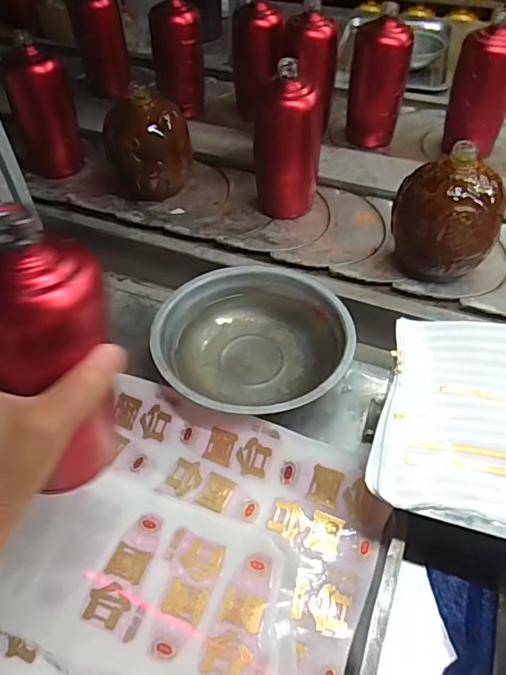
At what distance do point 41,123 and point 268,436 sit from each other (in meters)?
0.58

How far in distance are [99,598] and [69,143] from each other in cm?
63.6

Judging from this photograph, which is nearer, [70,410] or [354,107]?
[70,410]

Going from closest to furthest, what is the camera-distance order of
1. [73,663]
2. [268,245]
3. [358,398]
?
[73,663] < [358,398] < [268,245]

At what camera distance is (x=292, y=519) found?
0.43 meters

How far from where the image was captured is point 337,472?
442 millimetres

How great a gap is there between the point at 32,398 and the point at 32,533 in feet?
0.76

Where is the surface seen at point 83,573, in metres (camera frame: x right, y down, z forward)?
(-0.133, 0.185, 0.403)

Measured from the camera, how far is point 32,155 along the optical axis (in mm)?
777

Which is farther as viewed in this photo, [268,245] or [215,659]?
[268,245]

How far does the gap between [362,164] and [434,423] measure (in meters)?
0.45

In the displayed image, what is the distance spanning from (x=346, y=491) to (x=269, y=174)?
1.357 ft

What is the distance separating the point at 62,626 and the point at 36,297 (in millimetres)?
263

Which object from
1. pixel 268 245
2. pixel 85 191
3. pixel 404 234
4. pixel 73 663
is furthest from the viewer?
pixel 85 191

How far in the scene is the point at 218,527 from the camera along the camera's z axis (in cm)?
42.8

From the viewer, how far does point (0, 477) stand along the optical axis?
250 millimetres

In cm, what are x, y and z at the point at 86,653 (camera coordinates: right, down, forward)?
(-11.8, 22.5, 36.5)

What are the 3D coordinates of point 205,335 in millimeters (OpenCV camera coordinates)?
(-52, -2, 562)

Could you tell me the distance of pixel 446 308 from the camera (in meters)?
0.57

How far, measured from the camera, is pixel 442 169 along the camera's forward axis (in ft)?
1.79

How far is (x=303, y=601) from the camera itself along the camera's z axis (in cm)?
38.9

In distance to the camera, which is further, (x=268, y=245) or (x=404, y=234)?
(x=268, y=245)

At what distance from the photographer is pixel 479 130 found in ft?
2.40
